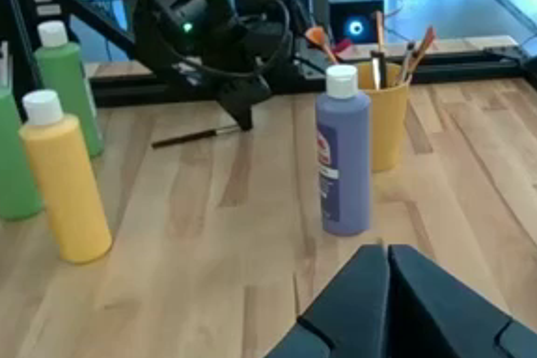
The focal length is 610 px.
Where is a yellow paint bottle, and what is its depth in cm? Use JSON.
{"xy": [51, 133], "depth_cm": 50.2}
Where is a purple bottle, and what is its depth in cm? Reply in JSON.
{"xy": [345, 105], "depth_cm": 52.8}
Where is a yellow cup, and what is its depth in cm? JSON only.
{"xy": [390, 99], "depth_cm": 64.1}
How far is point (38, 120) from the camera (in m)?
0.503
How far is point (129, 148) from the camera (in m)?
0.762
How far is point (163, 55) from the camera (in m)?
0.628
